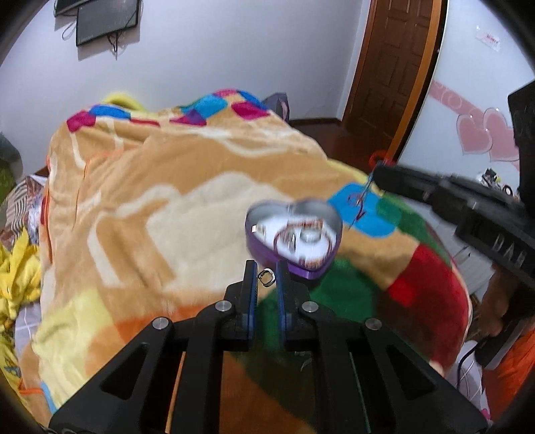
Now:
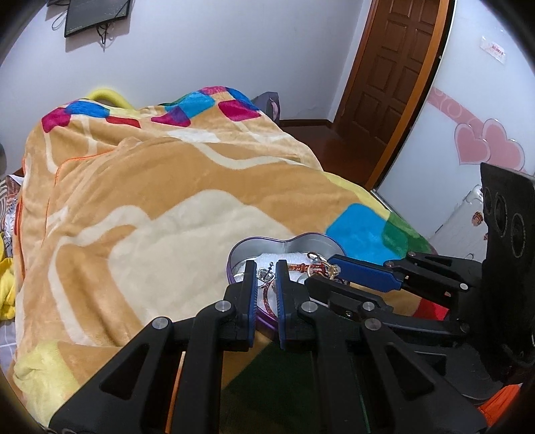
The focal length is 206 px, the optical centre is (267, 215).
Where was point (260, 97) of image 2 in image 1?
[270, 98]
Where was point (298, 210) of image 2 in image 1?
[303, 187]
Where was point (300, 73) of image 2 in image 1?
[306, 73]
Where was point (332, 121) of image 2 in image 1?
[340, 119]
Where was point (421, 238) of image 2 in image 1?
[416, 214]
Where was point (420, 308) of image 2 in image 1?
[411, 265]
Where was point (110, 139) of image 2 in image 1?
[135, 137]
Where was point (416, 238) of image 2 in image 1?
[411, 214]
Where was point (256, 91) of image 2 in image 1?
[266, 93]
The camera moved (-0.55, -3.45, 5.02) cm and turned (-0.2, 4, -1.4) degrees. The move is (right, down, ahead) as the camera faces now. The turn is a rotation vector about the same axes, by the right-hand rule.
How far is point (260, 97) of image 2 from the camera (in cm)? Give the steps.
Match in image 1: (270, 98)
Lens distortion: too large to triangulate
Depth by eye ~ 128.0 cm
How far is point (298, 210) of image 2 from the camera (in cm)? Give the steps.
Match in image 1: (303, 187)
Lens distortion: small
Corrected for the turn = (303, 187) rotated by (0.2, -4, 1.4) degrees = (289, 187)
Disparity in y = 187 - 210 = -23 px
Pixels from centre = 187 - 215 = -28 px
Depth = (focal length * move down - pixels from centre * move ahead) / disparity = (206 * (-3.45) - (-28) * 5.02) / (-23) = (-710.7 - (-140.56)) / (-23) = -570.14 / (-23) = 24.8 cm
